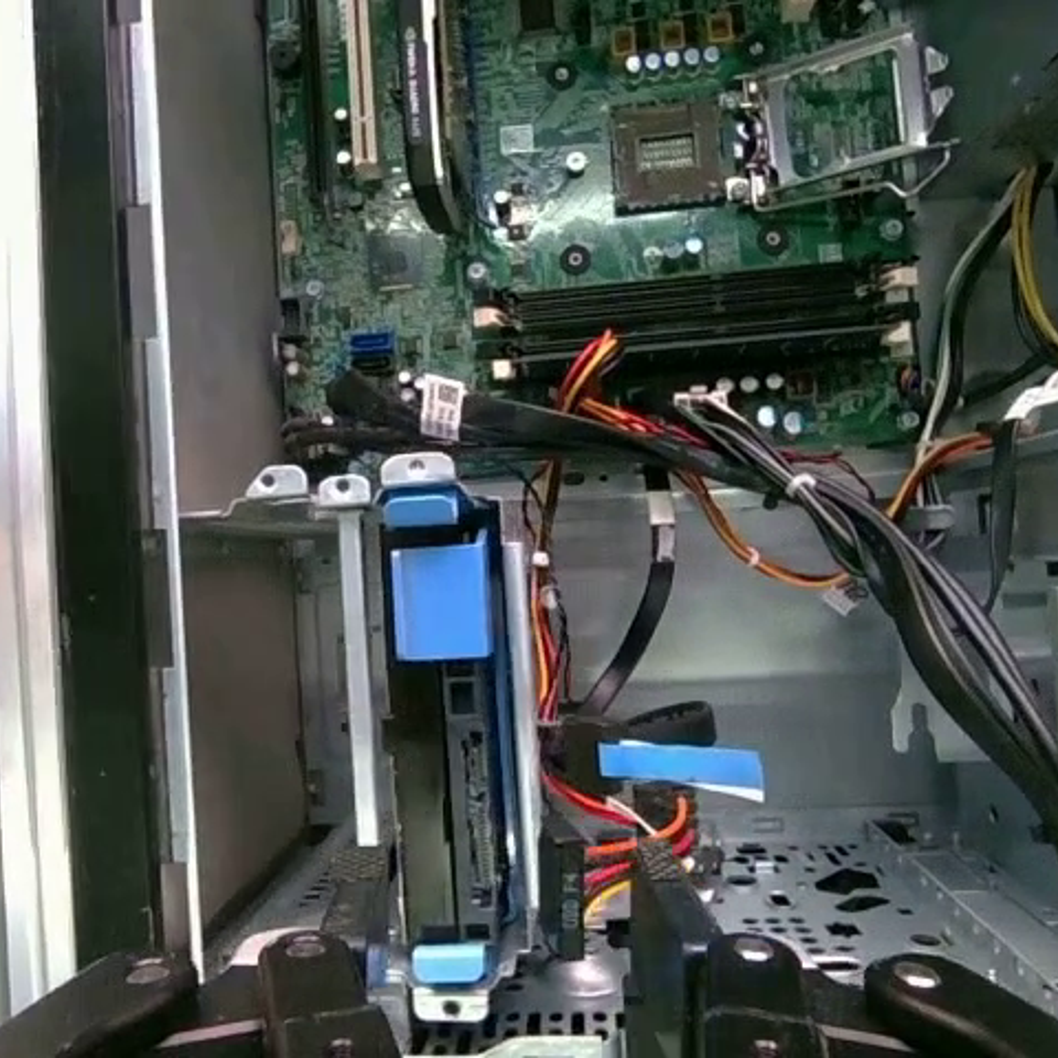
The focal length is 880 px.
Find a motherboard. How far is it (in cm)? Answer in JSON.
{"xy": [638, 199], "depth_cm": 33.6}
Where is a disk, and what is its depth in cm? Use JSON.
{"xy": [446, 660], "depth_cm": 20.5}
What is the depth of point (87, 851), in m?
0.19
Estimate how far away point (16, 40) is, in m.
0.39
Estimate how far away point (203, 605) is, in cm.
26.7
